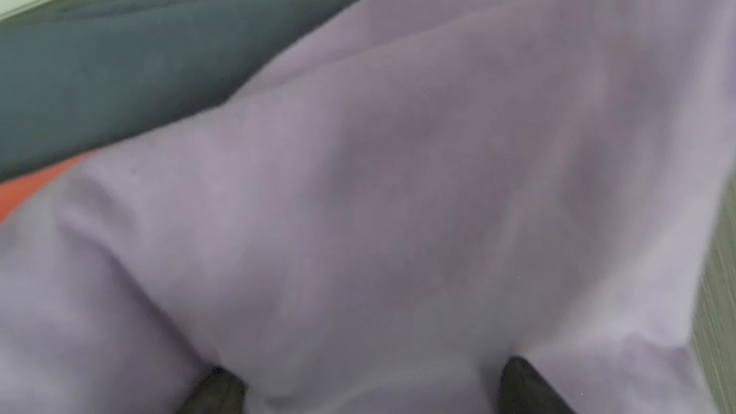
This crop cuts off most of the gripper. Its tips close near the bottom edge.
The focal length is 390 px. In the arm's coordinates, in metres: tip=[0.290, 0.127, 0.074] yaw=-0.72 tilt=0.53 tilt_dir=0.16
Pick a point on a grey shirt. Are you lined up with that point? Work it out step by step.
Grey shirt: pixel (96, 78)
Spot straight below the gripper: (305, 286)
Error right in the image ≈ -0.061 m
Error up in the image ≈ 0.071 m
Image right, in the arm's axes = (cos(yaw), sin(yaw)) = (cos(-0.72), sin(-0.72)) = (0.752, -0.659)
Image up, in the arm's axes = (-sin(yaw), cos(yaw)) = (0.659, 0.752)
Move = error right × image right + error up × image up = -0.061 × (0.752, -0.659) + 0.071 × (0.659, 0.752) = (0.001, 0.094) m
Goal = tip + move = (0.290, 0.127) + (0.001, 0.094) = (0.291, 0.221) m
Distance to move = √(0.001² + 0.094²) = 0.094 m
Lined up (within 0.02 m)? 0.094 ≥ 0.02, so no
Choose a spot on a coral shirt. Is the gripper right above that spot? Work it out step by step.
Coral shirt: pixel (15, 194)
Spot straight below the gripper: (305, 286)
Error right in the image ≈ -0.076 m
Error up in the image ≈ 0.044 m
Image right, in the arm's axes = (cos(yaw), sin(yaw)) = (cos(-0.72), sin(-0.72)) = (0.752, -0.659)
Image up, in the arm's axes = (-sin(yaw), cos(yaw)) = (0.659, 0.752)
Move = error right × image right + error up × image up = -0.076 × (0.752, -0.659) + 0.044 × (0.659, 0.752) = (-0.028, 0.083) m
Goal = tip + move = (0.290, 0.127) + (-0.028, 0.083) = (0.262, 0.210) m
Distance to move = √((-0.028)² + 0.083²) = 0.088 m
Lined up (within 0.02 m)? 0.088 ≥ 0.02, so no
